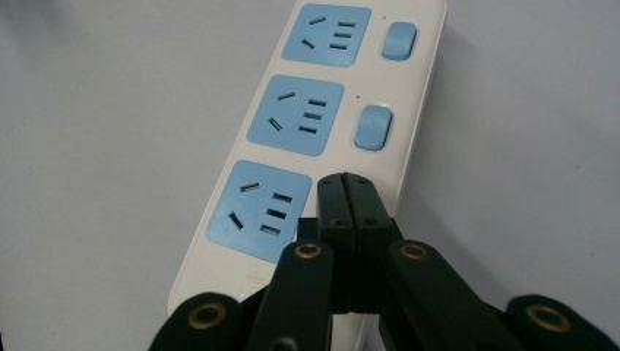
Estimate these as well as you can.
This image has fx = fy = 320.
Which one's further back, point x=22, y=75 or point x=66, y=160? Point x=22, y=75 is more distant.
Which one's further back, point x=294, y=177 or point x=160, y=114? Point x=160, y=114 is more distant.
Which one's further back, point x=222, y=234 or point x=192, y=113? Point x=192, y=113 is more distant.
depth of point x=328, y=152
(Unit: inches) Round it. The depth is 5 inches.
How far are point x=294, y=177 and point x=22, y=75 from each other in inches? Round it. 10 inches or so.
